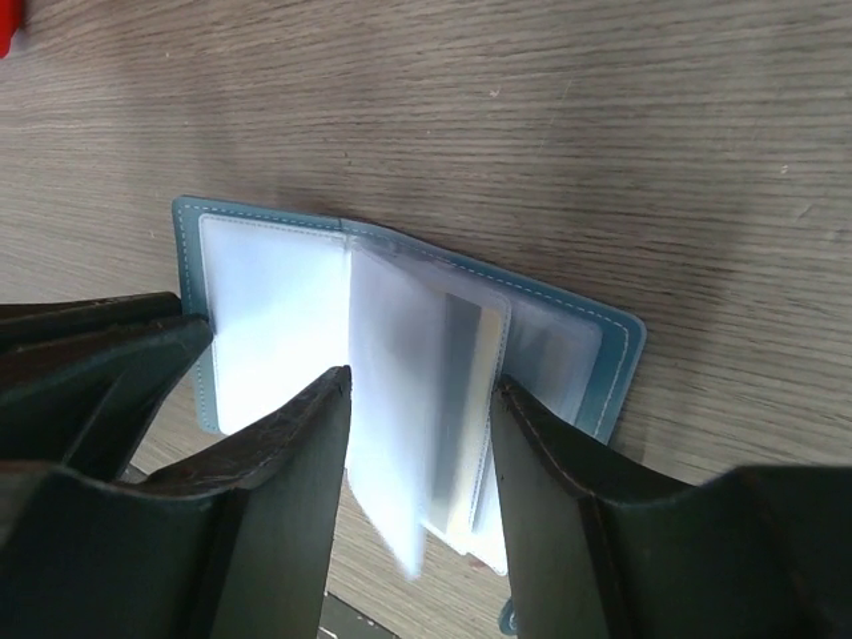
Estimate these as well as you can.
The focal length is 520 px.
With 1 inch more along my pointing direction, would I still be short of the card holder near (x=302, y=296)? yes
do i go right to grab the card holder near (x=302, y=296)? no
